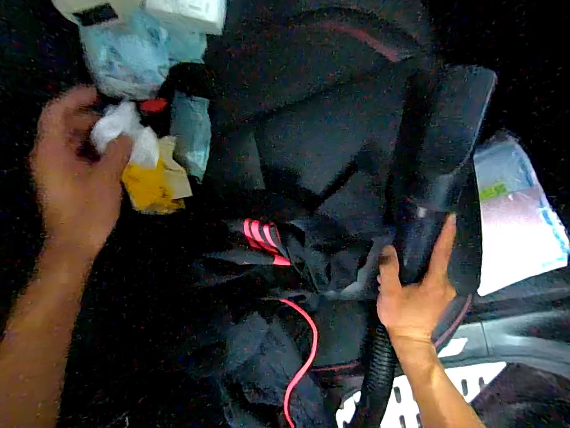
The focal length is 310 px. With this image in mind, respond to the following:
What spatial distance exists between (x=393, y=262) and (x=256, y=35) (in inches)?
14.75

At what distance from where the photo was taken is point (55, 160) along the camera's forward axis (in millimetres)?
261

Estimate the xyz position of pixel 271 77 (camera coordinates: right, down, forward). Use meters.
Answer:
(-0.021, -0.208, 0.477)

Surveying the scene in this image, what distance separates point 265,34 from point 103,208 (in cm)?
34.1

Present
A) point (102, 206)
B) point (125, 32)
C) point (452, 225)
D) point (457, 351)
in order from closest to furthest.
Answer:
point (102, 206), point (452, 225), point (125, 32), point (457, 351)

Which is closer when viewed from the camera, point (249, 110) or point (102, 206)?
point (102, 206)

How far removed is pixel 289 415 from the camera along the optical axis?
0.45 meters

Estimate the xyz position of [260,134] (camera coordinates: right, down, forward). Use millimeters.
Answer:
(-39, -125, 496)

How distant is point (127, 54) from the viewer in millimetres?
448

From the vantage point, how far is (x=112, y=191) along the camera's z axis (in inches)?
11.57

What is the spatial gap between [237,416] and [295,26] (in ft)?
1.87

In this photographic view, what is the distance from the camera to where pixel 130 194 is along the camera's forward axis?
0.45m

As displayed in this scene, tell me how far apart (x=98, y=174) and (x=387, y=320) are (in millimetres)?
351

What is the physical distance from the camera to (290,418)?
45.0 centimetres

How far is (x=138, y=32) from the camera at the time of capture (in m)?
0.44

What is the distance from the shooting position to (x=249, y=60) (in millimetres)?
475

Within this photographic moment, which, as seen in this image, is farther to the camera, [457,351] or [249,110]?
[457,351]

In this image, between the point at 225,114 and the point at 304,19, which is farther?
the point at 225,114

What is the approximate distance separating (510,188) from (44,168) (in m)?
0.79

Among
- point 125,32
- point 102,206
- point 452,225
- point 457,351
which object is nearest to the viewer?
point 102,206

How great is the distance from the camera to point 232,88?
1.603ft

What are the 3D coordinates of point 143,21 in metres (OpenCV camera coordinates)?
(-0.199, -0.271, 0.441)

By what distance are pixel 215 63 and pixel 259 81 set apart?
2.78 inches
